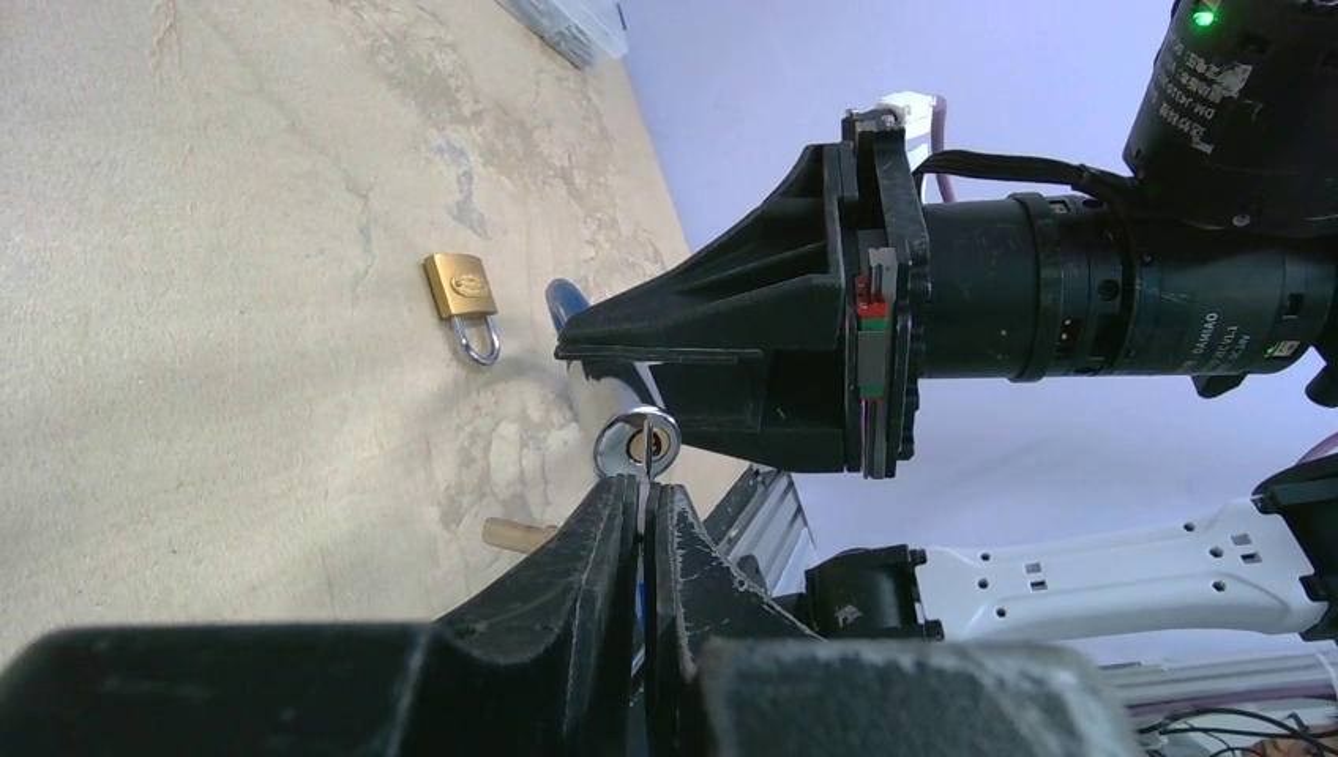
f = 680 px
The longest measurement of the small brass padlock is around 5.8cm.
